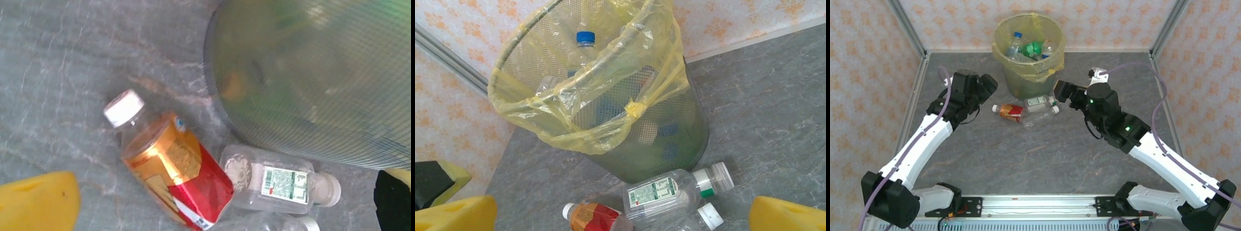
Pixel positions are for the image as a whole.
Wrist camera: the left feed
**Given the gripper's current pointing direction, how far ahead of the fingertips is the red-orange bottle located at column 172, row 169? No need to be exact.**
0.12m

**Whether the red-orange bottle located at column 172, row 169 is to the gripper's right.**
no

